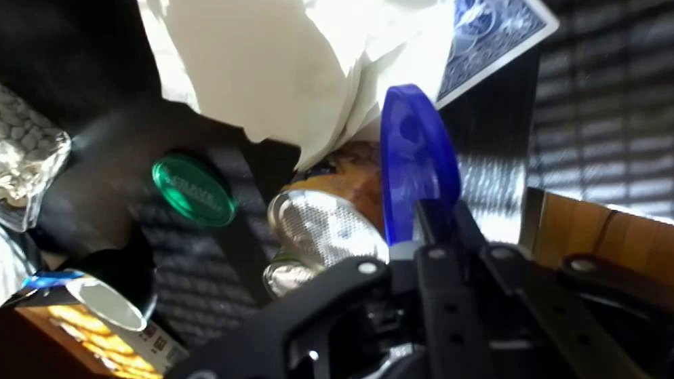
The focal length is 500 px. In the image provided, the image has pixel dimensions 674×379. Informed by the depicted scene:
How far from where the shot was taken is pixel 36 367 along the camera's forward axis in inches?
59.20

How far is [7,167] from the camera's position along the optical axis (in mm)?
493

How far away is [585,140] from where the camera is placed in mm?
275

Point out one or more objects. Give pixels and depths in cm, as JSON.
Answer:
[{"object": "blue lid", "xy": [416, 166], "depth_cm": 17.3}]

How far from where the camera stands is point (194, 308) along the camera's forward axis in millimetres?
693

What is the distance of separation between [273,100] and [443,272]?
0.236 m

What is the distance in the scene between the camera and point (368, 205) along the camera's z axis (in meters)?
0.300

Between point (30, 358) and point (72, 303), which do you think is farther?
point (30, 358)

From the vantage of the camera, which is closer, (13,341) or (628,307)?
(628,307)

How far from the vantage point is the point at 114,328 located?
0.744 metres

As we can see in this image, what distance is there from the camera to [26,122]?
0.493 meters

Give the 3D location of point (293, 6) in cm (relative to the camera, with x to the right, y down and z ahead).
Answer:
(-2.4, -10.0, 27.1)

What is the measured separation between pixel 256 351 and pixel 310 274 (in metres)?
0.273

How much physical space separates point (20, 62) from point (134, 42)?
0.517 feet

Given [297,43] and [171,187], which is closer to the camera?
[297,43]

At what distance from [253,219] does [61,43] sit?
0.216 meters

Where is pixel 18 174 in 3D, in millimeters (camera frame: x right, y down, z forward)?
(-308, -15, 493)

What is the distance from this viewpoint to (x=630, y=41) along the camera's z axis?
23.0cm
